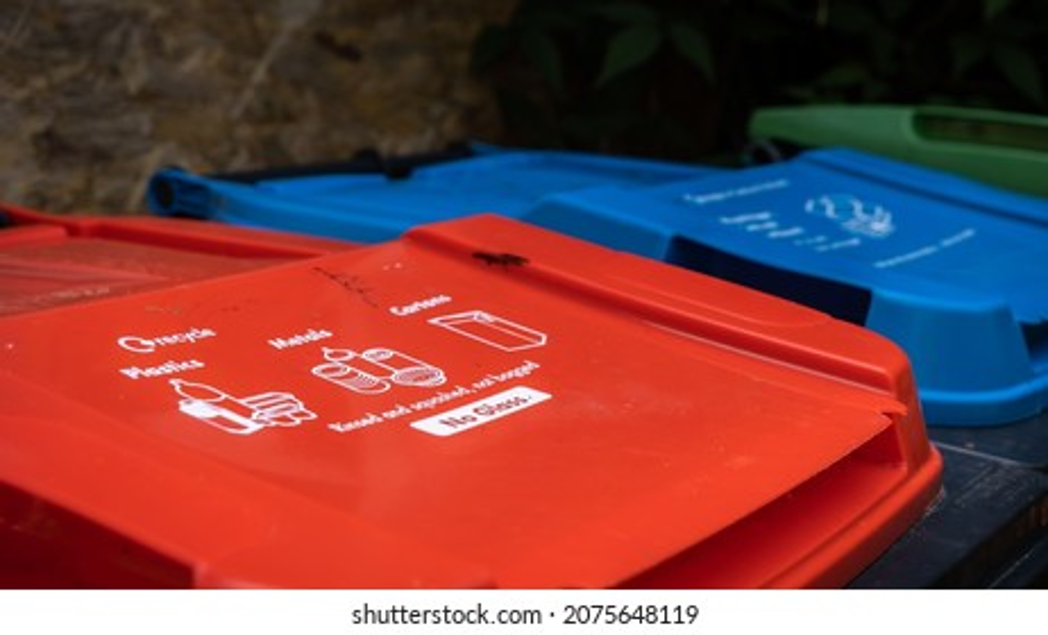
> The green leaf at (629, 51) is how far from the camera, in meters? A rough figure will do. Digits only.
2.0
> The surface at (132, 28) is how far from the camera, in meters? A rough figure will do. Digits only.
1.8
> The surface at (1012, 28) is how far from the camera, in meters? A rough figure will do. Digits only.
2.1
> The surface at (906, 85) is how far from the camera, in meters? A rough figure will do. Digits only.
2.2
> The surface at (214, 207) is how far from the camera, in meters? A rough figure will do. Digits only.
1.6
